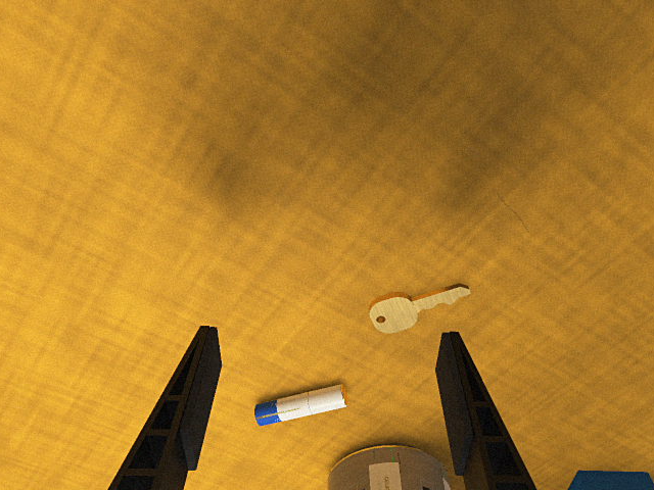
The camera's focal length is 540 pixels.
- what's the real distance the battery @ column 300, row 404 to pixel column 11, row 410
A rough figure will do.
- 143 mm
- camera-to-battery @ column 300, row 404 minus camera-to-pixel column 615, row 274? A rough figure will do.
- 34 mm
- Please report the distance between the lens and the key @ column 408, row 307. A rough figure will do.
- 225 mm
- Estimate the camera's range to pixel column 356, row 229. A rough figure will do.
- 207 mm
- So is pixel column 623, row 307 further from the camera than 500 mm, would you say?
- no
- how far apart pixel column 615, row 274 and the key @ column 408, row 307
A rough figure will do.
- 86 mm
